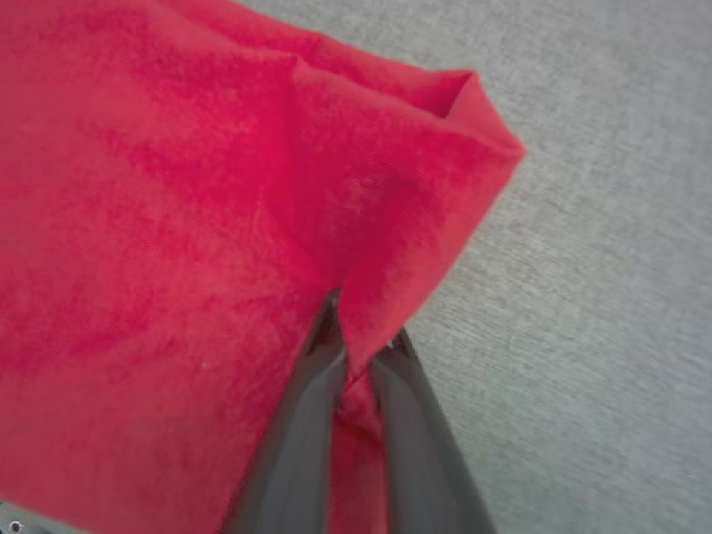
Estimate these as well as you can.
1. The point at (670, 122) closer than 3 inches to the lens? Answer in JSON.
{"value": false}
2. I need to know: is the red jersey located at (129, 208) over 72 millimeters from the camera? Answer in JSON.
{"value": true}
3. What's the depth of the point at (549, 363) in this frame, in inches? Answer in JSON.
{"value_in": 4.5}
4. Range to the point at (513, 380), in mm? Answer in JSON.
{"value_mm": 115}
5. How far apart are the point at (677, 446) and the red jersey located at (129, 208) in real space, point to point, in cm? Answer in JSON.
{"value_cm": 18.8}
